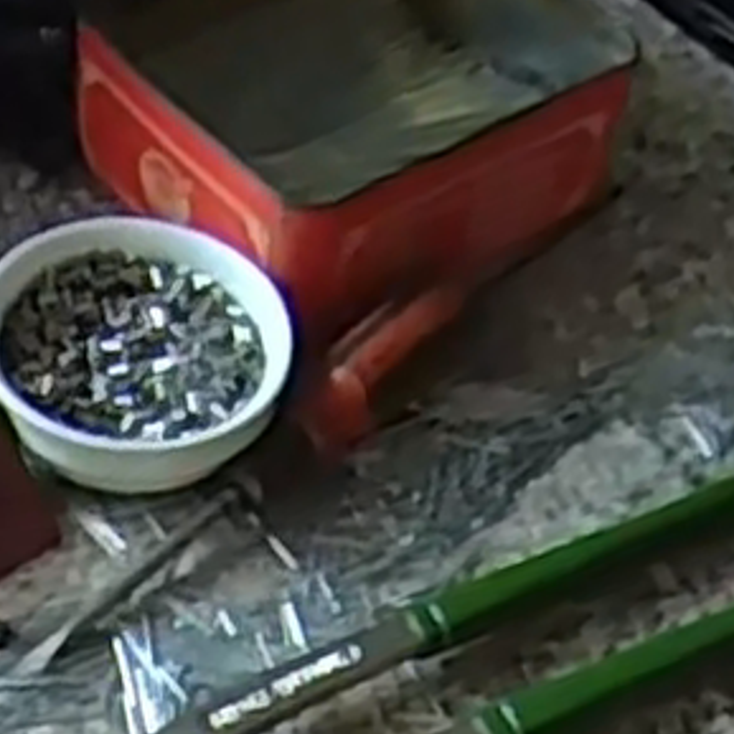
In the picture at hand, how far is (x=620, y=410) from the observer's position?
451 mm

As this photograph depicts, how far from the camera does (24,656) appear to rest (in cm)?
37.0

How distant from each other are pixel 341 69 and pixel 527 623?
199 mm

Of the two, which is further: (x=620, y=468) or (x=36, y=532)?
(x=620, y=468)

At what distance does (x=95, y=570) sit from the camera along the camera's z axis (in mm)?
390

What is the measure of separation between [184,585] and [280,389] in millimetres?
50

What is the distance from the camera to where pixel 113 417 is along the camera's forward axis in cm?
40.5

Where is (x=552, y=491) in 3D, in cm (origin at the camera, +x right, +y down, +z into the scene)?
(4.4, 3.0, 42.9)

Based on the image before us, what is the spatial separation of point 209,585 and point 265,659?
0.023m

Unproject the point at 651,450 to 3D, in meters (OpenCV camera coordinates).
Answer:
(0.070, 0.021, 0.444)

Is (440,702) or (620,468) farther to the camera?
(620,468)

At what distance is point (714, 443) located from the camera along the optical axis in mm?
450

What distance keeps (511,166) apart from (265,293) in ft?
0.256

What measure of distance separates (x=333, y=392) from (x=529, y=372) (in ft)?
0.201

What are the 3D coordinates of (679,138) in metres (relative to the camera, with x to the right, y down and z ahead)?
(0.090, -0.066, 0.534)

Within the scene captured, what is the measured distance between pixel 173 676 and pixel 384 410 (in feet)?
0.284

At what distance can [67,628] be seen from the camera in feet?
1.236

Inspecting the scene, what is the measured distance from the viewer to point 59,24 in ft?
1.513

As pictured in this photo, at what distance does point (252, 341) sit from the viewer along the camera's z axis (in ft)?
1.365

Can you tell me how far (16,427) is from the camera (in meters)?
0.390
